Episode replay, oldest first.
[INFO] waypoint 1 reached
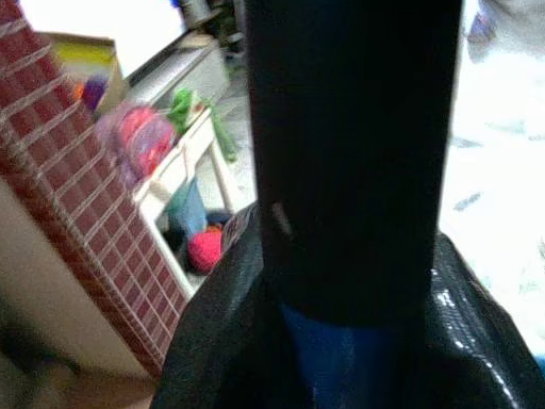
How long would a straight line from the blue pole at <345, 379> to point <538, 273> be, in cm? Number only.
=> 108.9
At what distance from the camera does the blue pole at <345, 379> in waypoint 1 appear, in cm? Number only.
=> 6.5
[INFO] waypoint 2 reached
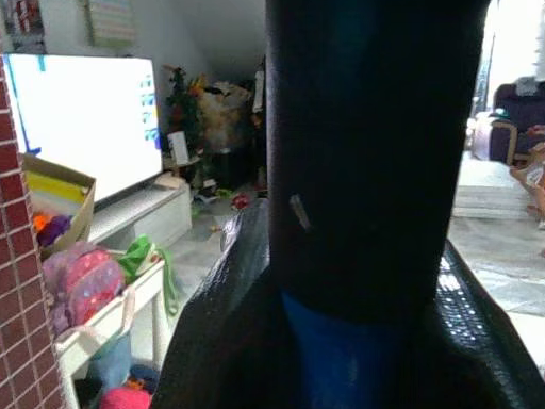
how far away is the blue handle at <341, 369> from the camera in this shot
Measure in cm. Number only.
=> 6.3
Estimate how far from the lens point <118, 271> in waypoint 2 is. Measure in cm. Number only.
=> 114.8
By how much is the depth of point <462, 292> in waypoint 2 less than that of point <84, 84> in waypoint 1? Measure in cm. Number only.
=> 97.2
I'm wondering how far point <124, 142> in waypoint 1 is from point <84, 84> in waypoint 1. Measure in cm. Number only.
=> 18.3
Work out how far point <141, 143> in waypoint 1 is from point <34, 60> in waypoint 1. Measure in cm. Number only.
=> 34.4
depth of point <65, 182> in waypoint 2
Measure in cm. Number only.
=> 125.2
